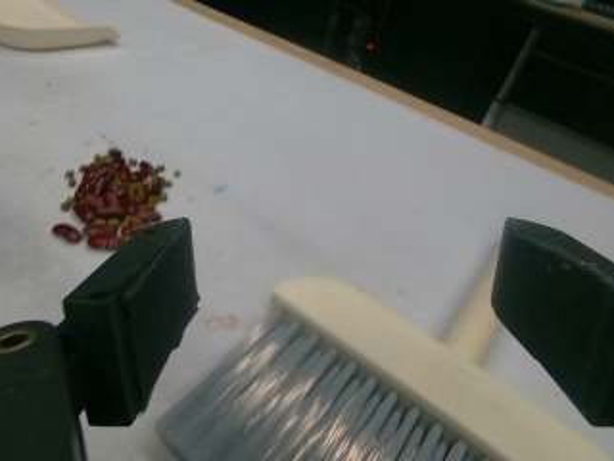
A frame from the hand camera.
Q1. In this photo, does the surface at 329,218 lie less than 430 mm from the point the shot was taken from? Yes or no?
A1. Yes

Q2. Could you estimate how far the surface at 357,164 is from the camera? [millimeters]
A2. 333 mm.

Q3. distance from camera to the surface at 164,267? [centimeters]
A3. Roughly 8.2 cm.

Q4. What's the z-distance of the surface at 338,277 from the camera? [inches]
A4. It's about 9.1 in away.

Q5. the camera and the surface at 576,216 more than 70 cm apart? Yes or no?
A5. No

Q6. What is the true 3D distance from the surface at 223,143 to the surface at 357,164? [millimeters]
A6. Straight line: 106 mm.

